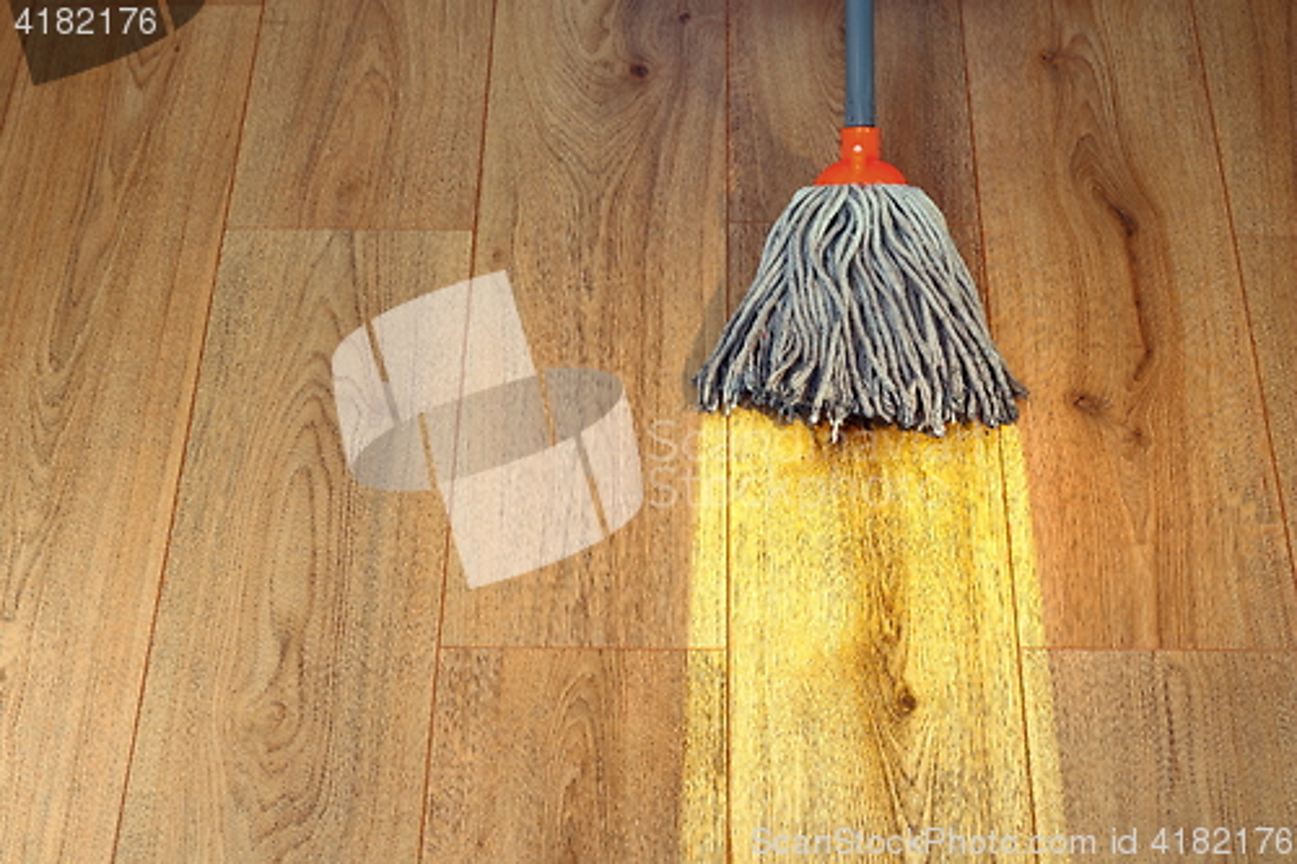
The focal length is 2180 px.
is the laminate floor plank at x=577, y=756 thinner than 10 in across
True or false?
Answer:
True.
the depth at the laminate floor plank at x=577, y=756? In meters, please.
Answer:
1.464 m.
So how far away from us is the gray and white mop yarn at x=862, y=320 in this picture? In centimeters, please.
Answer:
154.6 cm.
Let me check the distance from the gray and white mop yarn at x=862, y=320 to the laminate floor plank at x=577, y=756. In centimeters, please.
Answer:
36.6 cm.
